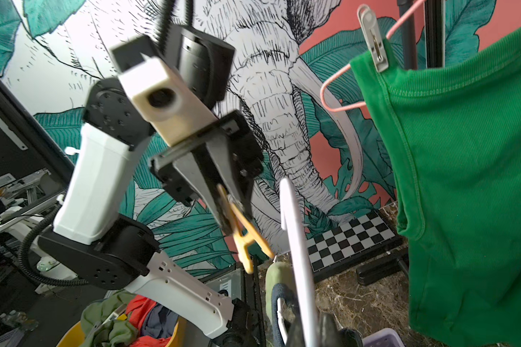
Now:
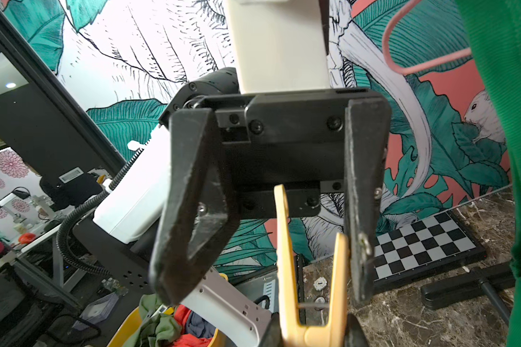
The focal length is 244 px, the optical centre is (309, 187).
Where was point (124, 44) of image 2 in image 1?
[86, 55]
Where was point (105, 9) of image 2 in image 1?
[67, 21]
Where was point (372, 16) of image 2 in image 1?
[315, 55]
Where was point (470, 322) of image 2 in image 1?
[390, 291]
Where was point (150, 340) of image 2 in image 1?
[105, 345]
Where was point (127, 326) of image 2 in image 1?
[67, 343]
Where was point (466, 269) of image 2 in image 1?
[388, 253]
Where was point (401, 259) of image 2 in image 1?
[341, 249]
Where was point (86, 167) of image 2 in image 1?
[20, 174]
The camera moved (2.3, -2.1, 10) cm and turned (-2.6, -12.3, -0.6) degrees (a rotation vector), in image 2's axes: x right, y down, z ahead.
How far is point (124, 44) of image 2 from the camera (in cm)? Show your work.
Same point in image 1: (86, 55)
Lens distortion: small, but non-square pixels can throw off triangulation
Depth by eye ≈ 49.0 cm
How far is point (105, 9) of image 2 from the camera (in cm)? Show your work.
Same point in image 1: (67, 21)
Lens distortion: small, but non-square pixels can throw off triangulation
Depth by eye ≈ 46.1 cm
